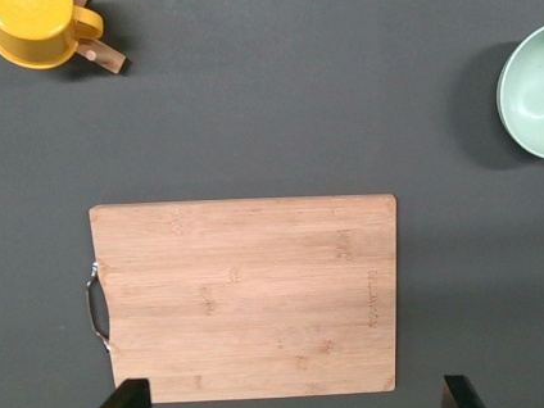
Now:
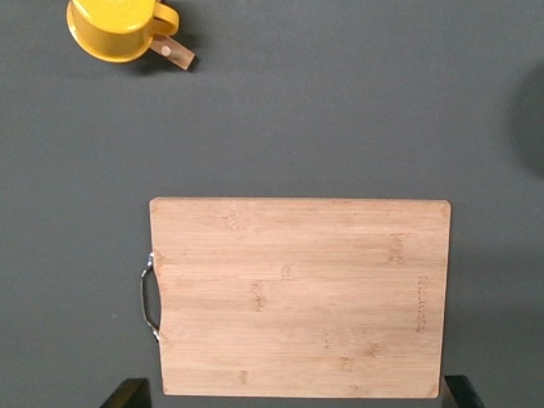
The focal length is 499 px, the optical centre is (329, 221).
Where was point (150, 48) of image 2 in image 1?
[77, 52]
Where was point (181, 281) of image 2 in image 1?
[128, 289]
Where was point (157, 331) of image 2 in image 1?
[107, 341]
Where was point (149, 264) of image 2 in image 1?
[93, 275]
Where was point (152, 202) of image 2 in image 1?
[91, 210]
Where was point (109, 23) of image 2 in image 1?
[25, 30]
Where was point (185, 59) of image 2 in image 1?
[115, 62]
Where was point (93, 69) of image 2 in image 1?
[18, 76]
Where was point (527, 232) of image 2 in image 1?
[474, 222]
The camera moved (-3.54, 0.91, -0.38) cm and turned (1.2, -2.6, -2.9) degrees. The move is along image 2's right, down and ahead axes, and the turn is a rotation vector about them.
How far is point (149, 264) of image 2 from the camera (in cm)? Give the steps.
Match in image 1: (93, 275)
Lens distortion: small
Without the rotation = (93, 275) rotated by (-1.2, 2.6, 2.9) degrees = (117, 273)
Disparity in x = 117 − 149 = -32 px
Pixels from centre = 117 − 329 = -212 px
Depth = (focal length × move right − pixels from centre × move ahead) ÷ disparity = (499 × (-3.54) − (-212) × (-0.38)) ÷ (-32) = (-1766.46 − 80.56) ÷ (-32) = -1847.02 ÷ (-32) = 57.7 cm
